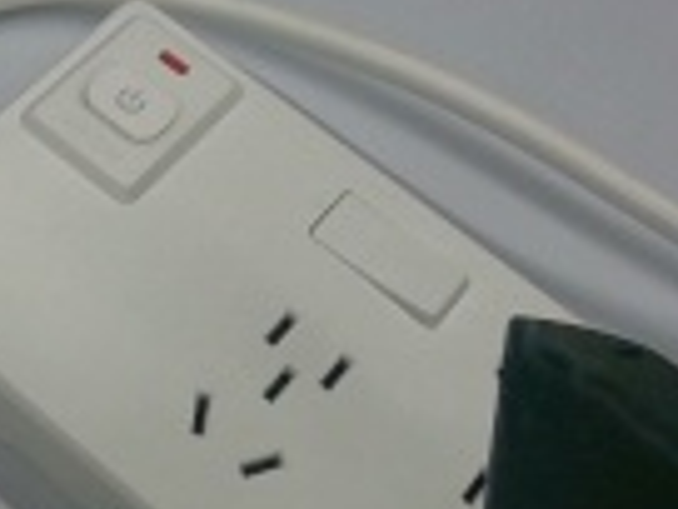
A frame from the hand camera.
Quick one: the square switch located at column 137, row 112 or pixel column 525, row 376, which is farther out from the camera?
The square switch located at column 137, row 112
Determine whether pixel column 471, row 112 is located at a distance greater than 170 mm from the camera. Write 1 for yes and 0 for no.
1
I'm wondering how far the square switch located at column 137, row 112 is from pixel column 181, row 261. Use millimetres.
33 mm
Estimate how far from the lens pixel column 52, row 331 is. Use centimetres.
19.0 cm
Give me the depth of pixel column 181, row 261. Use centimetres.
20.4 cm
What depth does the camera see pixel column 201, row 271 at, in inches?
8.0 in
